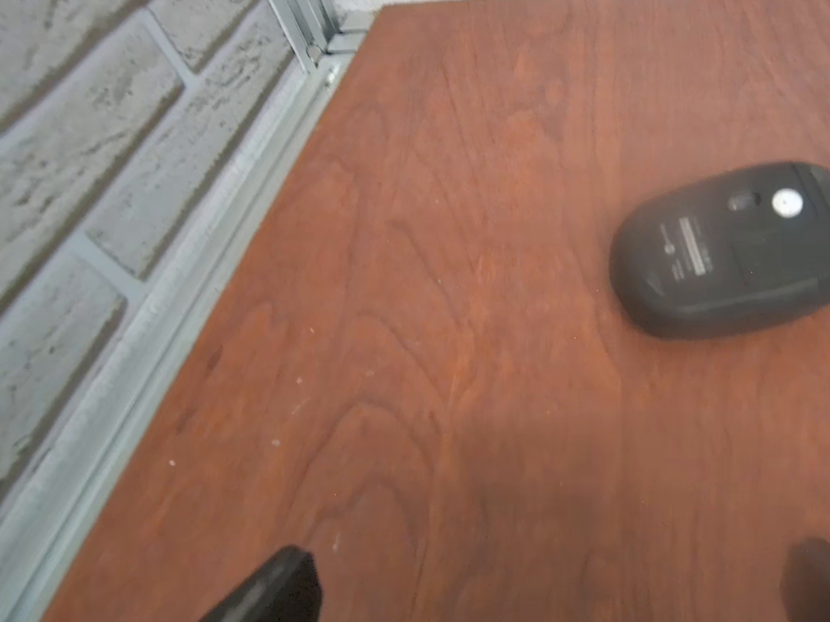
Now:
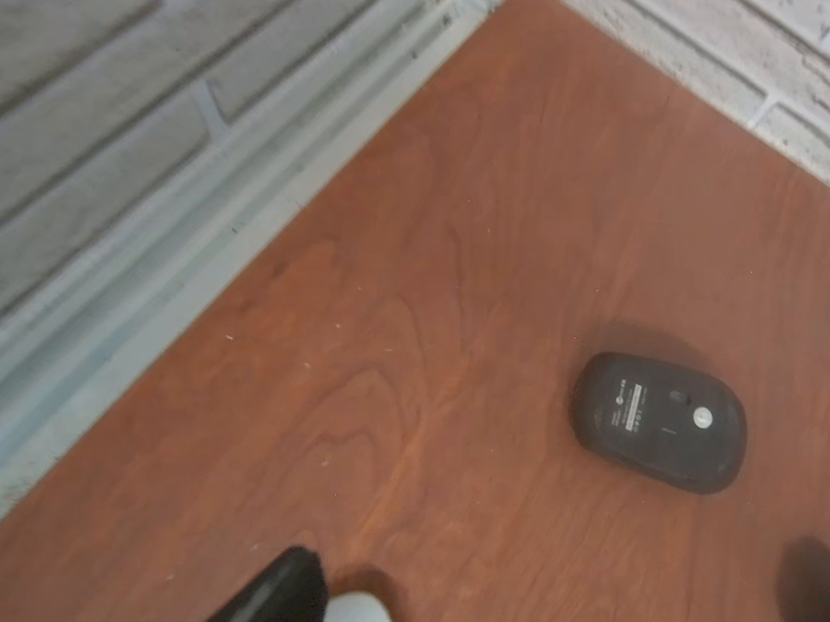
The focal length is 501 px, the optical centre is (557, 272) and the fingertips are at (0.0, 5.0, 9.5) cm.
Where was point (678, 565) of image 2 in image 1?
out of view
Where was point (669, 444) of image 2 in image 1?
[764, 257]
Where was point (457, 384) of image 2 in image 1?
[469, 364]
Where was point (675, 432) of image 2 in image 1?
[762, 239]
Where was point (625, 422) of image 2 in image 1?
[691, 268]
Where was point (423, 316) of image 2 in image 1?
[397, 317]
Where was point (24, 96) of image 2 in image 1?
out of view
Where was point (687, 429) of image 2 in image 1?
[777, 226]
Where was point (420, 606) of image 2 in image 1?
out of view
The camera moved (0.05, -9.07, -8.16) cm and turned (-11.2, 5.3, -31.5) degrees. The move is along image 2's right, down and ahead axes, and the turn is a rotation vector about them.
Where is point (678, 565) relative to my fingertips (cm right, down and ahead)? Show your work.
Match in image 1: out of view, so can't triangulate
Estimated depth: about 27.5 cm
Right of the camera: about 6.7 cm
Down from the camera: about 15.0 cm
Offset = (right, down, depth) - fingertips = (6.7, 15.0, 27.5) - (0.0, 5.0, 9.5) = (6.7, 10.0, 18.0) cm
Would closing now pinch that exact spot? no
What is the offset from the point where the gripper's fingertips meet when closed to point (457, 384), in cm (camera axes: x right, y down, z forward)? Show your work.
Match in image 1: (469, 364)
Lens distortion: small
Without the rotation = (469, 364) rotated by (11.2, -5.3, 31.5) degrees = (414, 198)
Disparity in y = 198 - 384 = -186 px
Pixels from centre = 198 - 272 = -74 px
Depth = (focal length * move down - pixels from centre * move ahead) / disparity = (501 * (-9.07) - (-74) * (-8.16)) / (-186) = (-4544.07 - 603.84) / (-186) = -5147.91 / (-186) = 27.7 cm
Right of the camera: about -5.5 cm
Down from the camera: about 5.8 cm
Offset = (right, down, depth) - fingertips = (-5.5, 5.8, 27.7) - (0.0, 5.0, 9.5) = (-5.5, 0.8, 18.2) cm
Would closing now pinch that exact spot? no
